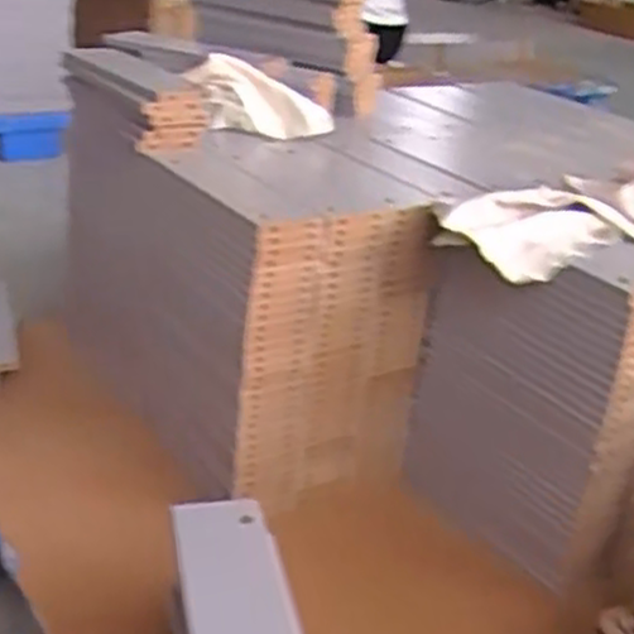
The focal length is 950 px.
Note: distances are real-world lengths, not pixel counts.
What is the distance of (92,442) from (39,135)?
1.510 m

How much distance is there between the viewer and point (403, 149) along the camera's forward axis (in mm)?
1354

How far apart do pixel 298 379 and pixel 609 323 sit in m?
0.341

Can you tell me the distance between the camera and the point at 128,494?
1096 millimetres

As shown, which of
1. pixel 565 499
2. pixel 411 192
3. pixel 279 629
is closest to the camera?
pixel 279 629

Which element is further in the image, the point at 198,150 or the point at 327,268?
the point at 198,150

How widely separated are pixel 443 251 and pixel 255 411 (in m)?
0.267

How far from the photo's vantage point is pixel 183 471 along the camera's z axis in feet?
3.579

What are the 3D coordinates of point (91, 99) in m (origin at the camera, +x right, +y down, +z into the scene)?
(-0.297, -0.288, 1.255)

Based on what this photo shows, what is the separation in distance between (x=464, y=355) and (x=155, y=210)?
0.419 meters

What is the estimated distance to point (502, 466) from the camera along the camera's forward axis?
42.16 inches

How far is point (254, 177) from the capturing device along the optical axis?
1177 millimetres

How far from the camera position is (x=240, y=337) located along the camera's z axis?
1003 millimetres

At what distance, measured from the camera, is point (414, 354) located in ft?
3.697

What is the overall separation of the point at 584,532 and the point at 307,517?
30.7cm

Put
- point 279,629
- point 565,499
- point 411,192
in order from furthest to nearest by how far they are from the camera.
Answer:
point 411,192, point 565,499, point 279,629

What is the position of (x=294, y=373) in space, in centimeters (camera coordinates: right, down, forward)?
(-2.4, 6.1, 104.7)

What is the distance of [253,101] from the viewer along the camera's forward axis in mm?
1225

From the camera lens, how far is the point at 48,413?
121.6cm

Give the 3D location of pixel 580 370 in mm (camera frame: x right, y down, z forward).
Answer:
(266, 54, 955)

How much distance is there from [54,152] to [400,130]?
4.651 ft

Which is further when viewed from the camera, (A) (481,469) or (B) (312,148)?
(B) (312,148)

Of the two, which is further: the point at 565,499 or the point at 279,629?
the point at 565,499
